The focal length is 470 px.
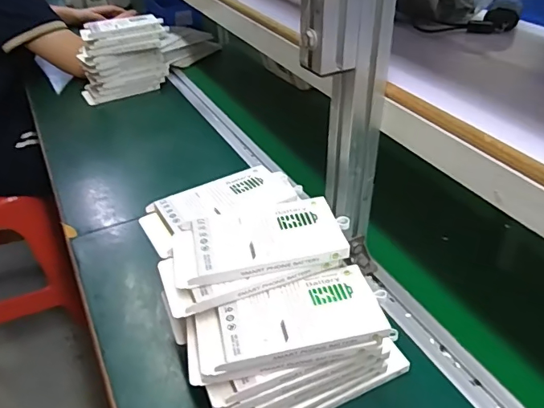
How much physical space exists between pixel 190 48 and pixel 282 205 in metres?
0.77

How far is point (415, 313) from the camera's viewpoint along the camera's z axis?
1.770ft

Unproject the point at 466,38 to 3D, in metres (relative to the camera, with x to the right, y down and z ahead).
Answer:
(0.246, -0.210, 0.596)

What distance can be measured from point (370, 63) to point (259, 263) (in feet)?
0.72

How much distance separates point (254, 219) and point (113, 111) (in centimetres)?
66.0

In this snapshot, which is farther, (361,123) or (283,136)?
(283,136)

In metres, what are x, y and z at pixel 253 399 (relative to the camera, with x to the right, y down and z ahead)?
(-0.015, 0.158, 0.380)

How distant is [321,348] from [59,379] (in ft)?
4.17

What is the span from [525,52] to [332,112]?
11.00 inches

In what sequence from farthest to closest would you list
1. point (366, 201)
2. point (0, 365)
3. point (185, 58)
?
point (0, 365)
point (185, 58)
point (366, 201)

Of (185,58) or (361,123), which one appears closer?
(361,123)

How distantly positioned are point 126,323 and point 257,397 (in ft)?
0.73

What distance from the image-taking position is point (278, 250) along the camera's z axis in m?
0.41

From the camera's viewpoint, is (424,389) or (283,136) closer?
(424,389)

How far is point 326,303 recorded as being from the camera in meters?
0.40

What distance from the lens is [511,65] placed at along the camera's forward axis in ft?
1.88

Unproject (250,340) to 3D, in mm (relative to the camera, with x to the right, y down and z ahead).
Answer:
(-17, 108, 371)

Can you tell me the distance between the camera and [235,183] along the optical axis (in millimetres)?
519

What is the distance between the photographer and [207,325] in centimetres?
39.7

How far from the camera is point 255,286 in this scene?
406 millimetres

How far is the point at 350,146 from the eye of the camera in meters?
0.50

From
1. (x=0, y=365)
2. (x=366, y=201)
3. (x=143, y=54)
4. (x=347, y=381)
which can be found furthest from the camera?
(x=0, y=365)

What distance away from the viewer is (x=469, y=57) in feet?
1.90
